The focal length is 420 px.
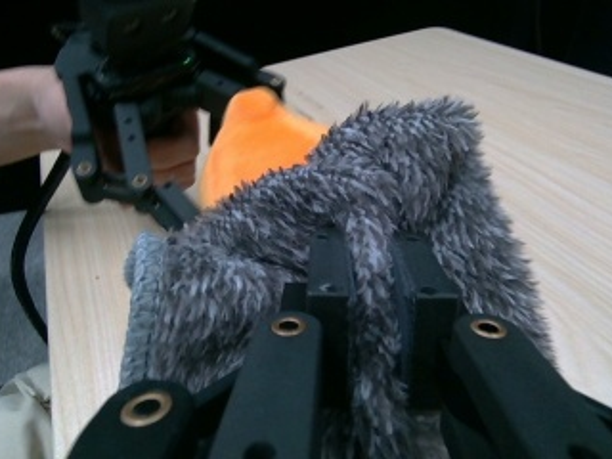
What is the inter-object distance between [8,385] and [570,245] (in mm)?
437

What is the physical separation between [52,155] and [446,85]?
435 millimetres

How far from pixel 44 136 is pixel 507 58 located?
53.3cm

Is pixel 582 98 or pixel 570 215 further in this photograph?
pixel 582 98

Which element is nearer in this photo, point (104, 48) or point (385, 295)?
point (385, 295)

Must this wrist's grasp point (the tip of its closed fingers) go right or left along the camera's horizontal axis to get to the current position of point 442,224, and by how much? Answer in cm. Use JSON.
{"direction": "right", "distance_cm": 2.0}

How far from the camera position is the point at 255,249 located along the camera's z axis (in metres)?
0.098

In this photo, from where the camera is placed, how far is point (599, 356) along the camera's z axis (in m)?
0.203

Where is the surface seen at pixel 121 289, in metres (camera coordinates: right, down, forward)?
(-0.120, 0.039, 0.273)

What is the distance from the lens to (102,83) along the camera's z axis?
190 mm

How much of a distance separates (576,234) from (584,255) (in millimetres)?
20

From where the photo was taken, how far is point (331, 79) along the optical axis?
1.729 ft

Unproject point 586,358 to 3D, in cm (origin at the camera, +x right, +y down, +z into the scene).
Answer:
(14.2, 6.5, 20.3)

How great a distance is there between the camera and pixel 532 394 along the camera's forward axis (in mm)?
54

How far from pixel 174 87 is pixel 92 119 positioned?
4.2 cm

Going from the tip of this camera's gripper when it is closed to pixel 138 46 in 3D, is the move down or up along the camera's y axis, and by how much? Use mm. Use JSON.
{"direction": "up", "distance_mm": 94}

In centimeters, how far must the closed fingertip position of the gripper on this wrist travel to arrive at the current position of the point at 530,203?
24.5

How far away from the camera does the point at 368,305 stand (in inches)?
3.25

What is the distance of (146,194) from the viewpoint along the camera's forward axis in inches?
7.07

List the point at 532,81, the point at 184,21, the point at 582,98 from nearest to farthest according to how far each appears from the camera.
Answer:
the point at 184,21 → the point at 582,98 → the point at 532,81

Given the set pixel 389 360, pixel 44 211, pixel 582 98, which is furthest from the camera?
pixel 582 98

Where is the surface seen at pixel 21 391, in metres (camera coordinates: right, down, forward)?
(-0.220, 0.126, 0.328)

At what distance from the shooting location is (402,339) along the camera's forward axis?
0.259ft

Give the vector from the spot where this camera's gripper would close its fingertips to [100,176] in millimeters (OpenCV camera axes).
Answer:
(-101, -31, 69)

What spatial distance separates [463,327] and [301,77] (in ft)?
1.713

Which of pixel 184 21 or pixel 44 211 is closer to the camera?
pixel 184 21

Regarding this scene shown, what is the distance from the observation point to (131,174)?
18.1 centimetres
